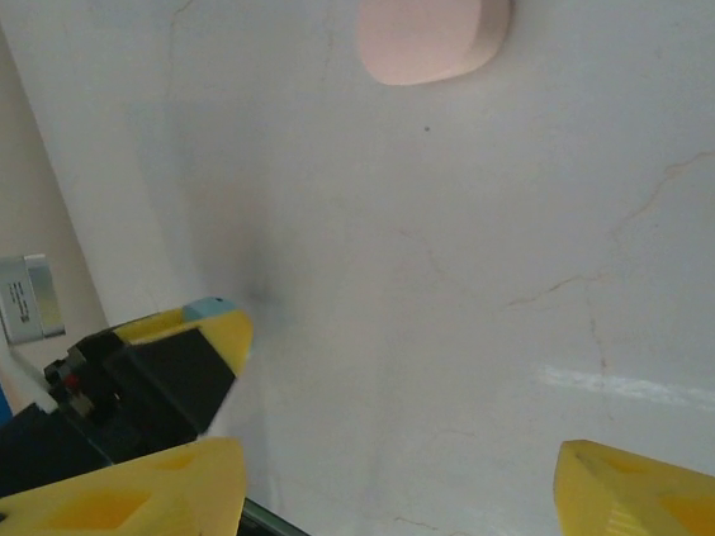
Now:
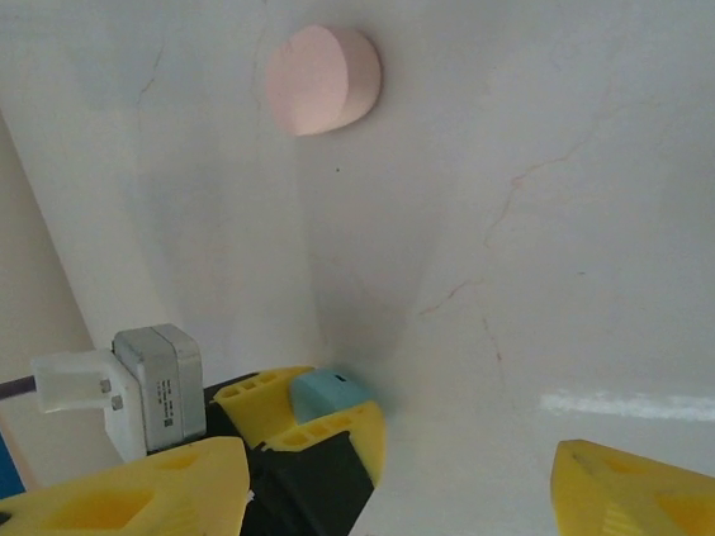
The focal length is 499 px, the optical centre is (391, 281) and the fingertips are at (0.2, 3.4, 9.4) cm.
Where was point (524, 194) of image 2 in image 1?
[680, 185]
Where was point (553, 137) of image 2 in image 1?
out of view
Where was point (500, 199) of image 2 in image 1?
[645, 187]
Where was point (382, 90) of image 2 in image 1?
[507, 38]
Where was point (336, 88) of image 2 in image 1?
[460, 31]
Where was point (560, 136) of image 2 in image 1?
out of view
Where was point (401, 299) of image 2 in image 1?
[485, 285]
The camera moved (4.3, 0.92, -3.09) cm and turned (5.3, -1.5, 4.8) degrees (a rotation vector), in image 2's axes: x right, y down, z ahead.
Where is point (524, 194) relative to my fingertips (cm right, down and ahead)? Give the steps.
Same point in image 1: (680, 185)
Lens distortion: small
Corrected for the turn = (680, 185) rotated by (-5.3, 1.5, -4.8) degrees = (686, 207)
Shift in x = 686 - 524 = 162 px
Pixels from centre = 686 - 391 = 295 px
Depth = (focal length · move right - pixels from centre · move ahead) / shift = (499 · 4.3 - 295 · (-3.09)) / 162 = (2145.7 - (-911.55)) / 162 = 3057.25 / 162 = 18.9 cm
Right of the camera = (x - centre x) · depth / focal length = (524 - 391) · 18.9 / 499 = 5.0 cm
Down from the camera = (y - centre y) · depth / focal length = (194 - 281) · 18.9 / 499 = -3.3 cm
From the fingertips = (right, down, depth) - fingertips = (5.0, -3.3, 18.9) - (0.2, 3.4, 9.4) = (4.8, -6.7, 9.5) cm
If I closed now, would that point be between the fingertips? no
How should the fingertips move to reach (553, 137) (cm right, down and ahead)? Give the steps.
Same point in image 1: out of view, so can't triangulate
Depth ≈ 17.1 cm
Right of the camera = (x - centre x) · depth / focal length = (553 - 391) · 17.1 / 499 = 5.6 cm
Down from the camera = (y - centre y) · depth / focal length = (137 - 281) · 17.1 / 499 = -4.9 cm
From the fingertips = (right, down, depth) - fingertips = (5.6, -4.9, 17.1) - (0.2, 3.4, 9.4) = (5.4, -8.3, 7.7) cm
If I closed now, would that point be between the fingertips? no
